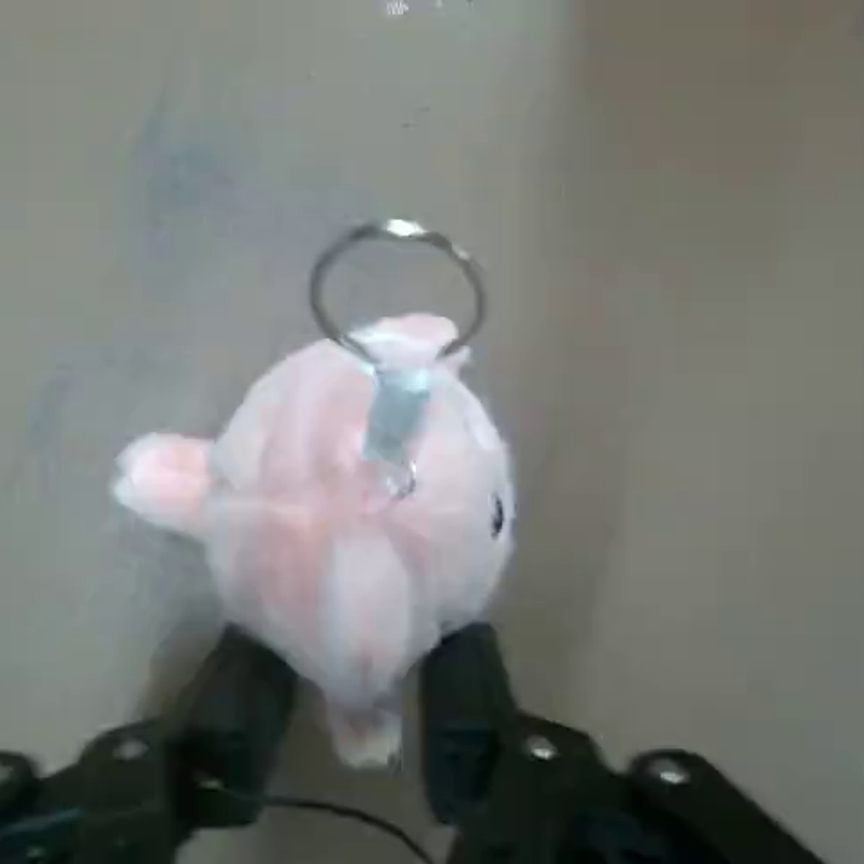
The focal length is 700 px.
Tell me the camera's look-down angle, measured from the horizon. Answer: 78°
